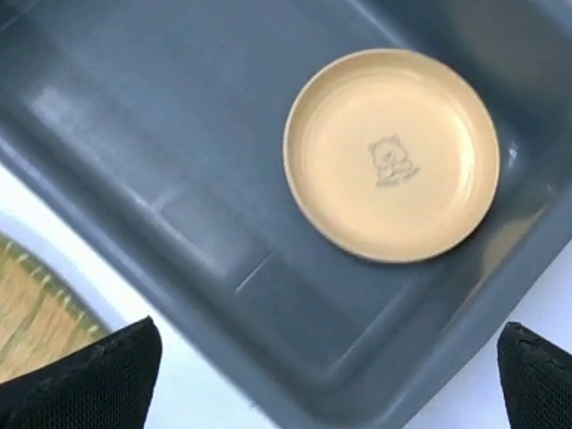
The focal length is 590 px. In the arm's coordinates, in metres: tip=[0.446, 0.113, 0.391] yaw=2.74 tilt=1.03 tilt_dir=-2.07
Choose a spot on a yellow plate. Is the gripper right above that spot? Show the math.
Yellow plate: at (391, 144)
Going straight down, the gripper lands at: (279, 345)
Error right in the image: about 0.101 m
Error up in the image: about 0.186 m
Image right, in the arm's axes = (cos(yaw), sin(yaw)) = (cos(2.74), sin(2.74)) = (-0.920, 0.391)
Image up, in the arm's axes = (-sin(yaw), cos(yaw)) = (-0.391, -0.920)
Move = error right * image right + error up * image up = 0.101 * (-0.920, 0.391) + 0.186 * (-0.391, -0.920) = (-0.166, -0.132) m
New position = tip + move = (0.446, 0.113) + (-0.166, -0.132) = (0.280, -0.019) m
Length of the move = sqrt((-0.166)^2 + (-0.132)^2) = 0.212 m
Lined up (within 0.02 m)? 0.212 >= 0.02, so no
